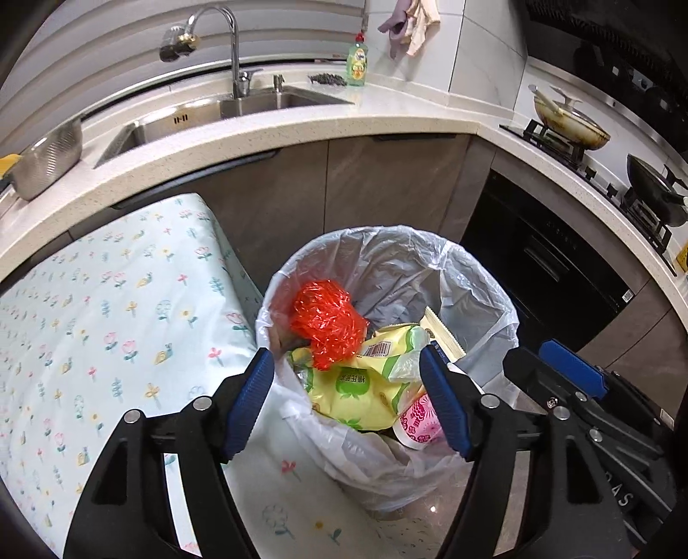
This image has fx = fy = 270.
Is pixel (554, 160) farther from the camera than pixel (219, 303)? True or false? True.
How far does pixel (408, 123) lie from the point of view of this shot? Pixel (408, 123) appears at a camera distance of 0.501m.
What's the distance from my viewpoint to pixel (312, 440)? From the look of it, pixel (312, 440) is 0.143m from the camera.
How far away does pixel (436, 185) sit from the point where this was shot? The picture puts pixel (436, 185) at a depth of 0.745m.
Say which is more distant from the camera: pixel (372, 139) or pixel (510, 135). Of pixel (372, 139) and pixel (510, 135), the more distant from the viewpoint is pixel (510, 135).
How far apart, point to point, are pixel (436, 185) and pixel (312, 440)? A string stretched from pixel (436, 185) to pixel (312, 440) would measure 0.778m.
